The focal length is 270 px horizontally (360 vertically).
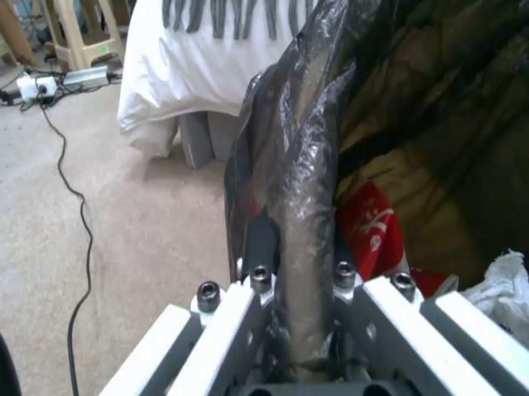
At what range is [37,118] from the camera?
140.1 cm

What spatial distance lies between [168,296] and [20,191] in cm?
75.6

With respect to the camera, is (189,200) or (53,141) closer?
(189,200)

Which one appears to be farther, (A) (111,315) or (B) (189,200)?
(B) (189,200)

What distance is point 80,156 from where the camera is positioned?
113.0 cm

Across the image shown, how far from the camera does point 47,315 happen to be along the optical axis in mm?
636

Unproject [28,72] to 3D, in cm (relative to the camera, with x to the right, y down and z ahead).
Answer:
(-169.1, -68.7, 191.5)

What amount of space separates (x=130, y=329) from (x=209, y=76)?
1.734 ft

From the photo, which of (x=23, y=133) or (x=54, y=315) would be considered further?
(x=23, y=133)

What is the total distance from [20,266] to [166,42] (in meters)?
0.623

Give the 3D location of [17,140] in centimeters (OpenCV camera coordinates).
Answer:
(-115.6, -21.0, 124.8)

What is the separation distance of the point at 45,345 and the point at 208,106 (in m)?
0.612

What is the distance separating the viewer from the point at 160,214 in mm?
865

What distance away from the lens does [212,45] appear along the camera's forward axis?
28.16 inches

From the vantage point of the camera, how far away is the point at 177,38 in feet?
2.480

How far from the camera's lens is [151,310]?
0.639 meters

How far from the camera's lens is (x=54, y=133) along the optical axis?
127.9 centimetres
